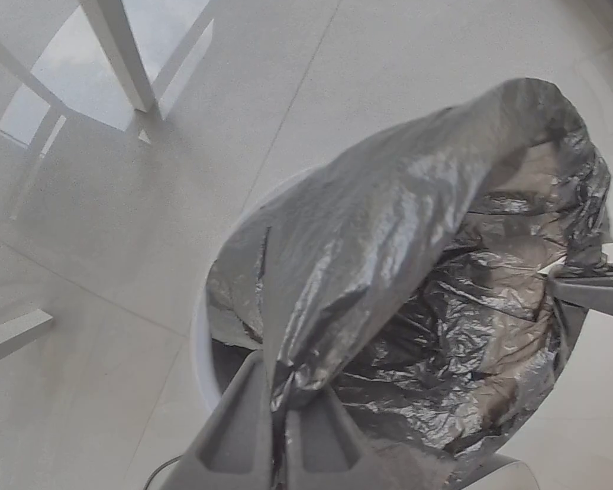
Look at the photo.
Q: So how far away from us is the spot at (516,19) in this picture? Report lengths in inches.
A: Close to 25.4 in.
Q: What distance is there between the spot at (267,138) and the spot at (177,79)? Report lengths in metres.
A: My estimate is 0.167 m.
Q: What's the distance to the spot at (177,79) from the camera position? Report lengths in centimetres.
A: Maybe 39.1 cm.
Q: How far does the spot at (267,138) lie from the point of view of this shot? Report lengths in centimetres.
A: Estimated at 44.0 cm.
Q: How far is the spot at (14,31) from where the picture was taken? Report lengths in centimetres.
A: 28.7 cm from the camera.
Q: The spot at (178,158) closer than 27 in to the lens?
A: Yes
